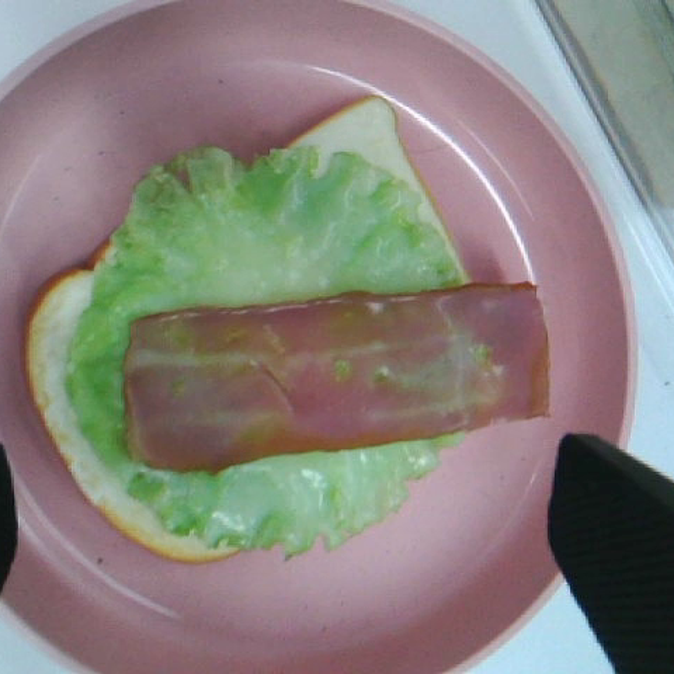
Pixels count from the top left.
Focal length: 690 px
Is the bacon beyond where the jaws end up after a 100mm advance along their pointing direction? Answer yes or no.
No.
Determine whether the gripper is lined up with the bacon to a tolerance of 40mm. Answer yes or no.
Yes.
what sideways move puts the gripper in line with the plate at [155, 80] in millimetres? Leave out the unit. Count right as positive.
-35
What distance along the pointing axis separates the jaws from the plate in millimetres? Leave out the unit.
109
